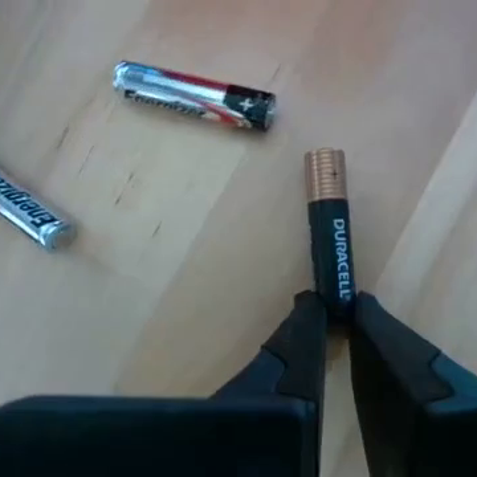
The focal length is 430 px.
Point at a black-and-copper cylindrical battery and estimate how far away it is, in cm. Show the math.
Position in the image: (329, 228)
Edges: (324, 148), (336, 320)
Size in pixels = √((336 − 324)² + (320 − 148)²) = 172 px
Physical size ≈ 3.8 cm
Distance = focal length × physical size / size in pixels = 430 × 3.8 / 172 = 9.5 cm
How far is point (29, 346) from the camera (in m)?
0.100
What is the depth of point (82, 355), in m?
0.100
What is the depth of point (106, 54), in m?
0.104
